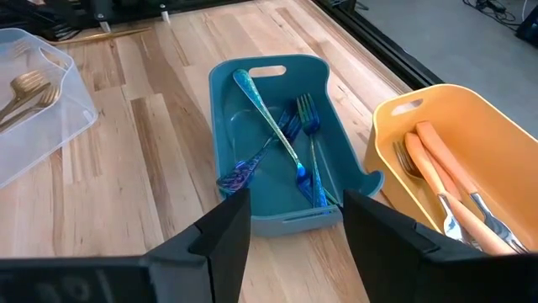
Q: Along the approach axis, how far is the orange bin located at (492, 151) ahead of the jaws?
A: 189 millimetres
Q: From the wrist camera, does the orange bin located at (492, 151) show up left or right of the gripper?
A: Right
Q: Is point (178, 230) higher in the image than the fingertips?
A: No
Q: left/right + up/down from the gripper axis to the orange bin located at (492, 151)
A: 234 millimetres to the right, 52 millimetres down
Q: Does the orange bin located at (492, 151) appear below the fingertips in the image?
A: No
